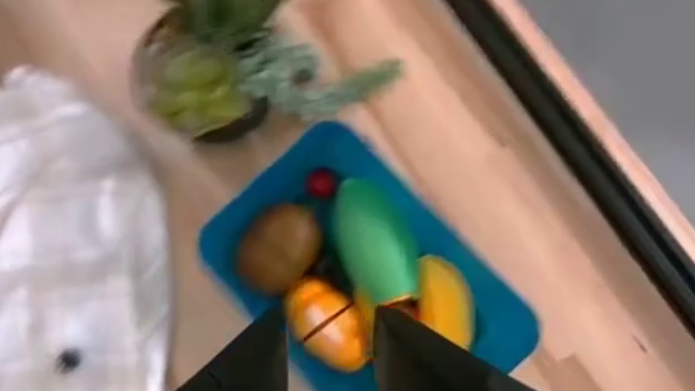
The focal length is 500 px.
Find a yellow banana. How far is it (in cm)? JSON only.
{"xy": [444, 292], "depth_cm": 32.4}
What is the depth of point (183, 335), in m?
0.373
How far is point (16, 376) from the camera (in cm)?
36.4
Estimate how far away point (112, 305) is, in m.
0.352
